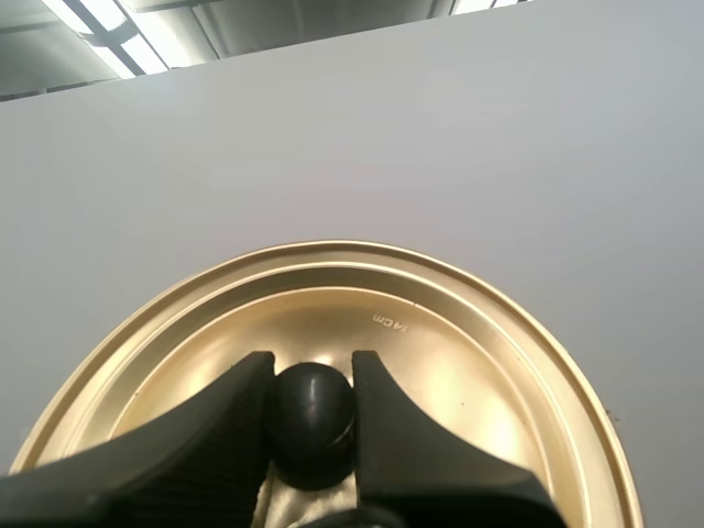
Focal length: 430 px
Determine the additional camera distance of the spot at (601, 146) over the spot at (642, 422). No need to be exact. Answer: 9 cm
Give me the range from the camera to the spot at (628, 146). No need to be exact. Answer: 28 cm
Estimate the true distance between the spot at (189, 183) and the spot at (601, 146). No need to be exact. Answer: 29 cm
